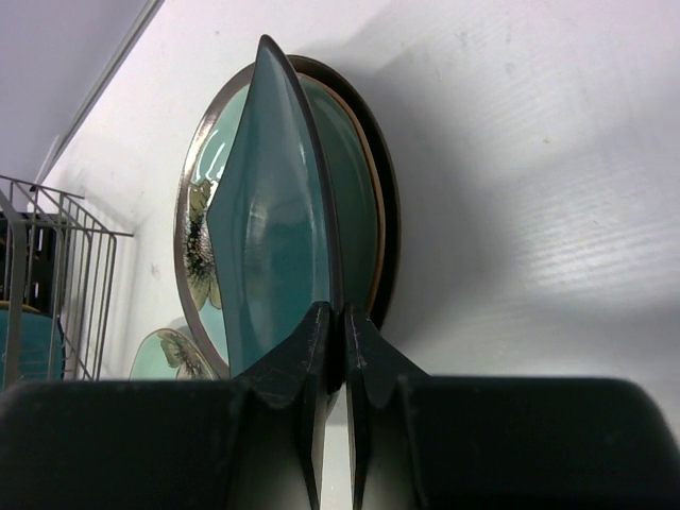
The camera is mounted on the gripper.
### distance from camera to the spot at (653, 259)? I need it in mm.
158 mm

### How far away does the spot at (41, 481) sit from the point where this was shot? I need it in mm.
30 mm

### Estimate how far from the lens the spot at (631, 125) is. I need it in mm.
162 mm

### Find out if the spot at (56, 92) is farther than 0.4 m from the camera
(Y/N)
Y

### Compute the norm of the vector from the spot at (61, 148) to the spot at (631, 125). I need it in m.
0.755 m

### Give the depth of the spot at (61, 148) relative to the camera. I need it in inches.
26.0 in

